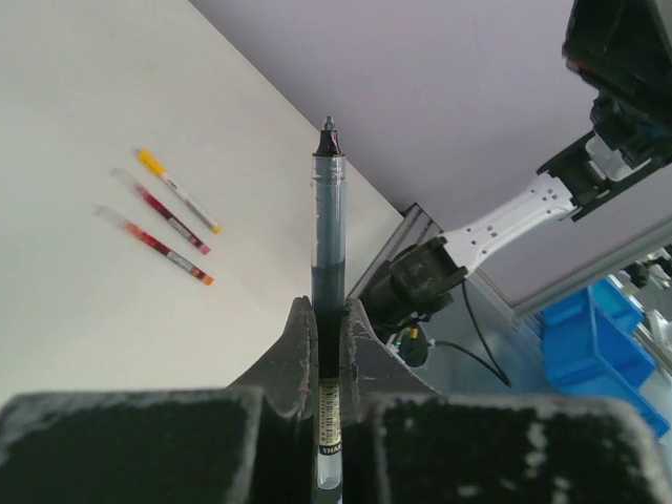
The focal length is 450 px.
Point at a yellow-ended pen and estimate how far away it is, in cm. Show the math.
Location: (144, 156)
Endpoints: (138, 150), (219, 231)
Size in pixels = √((219 - 138)² + (231 - 150)²) = 115 px
Physical size ≈ 14.4 cm
Depth = focal length × physical size / size in pixels = 450 × 14.4 / 115 = 56.3 cm
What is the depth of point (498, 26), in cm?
69.4
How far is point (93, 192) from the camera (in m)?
0.502
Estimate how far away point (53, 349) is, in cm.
39.6
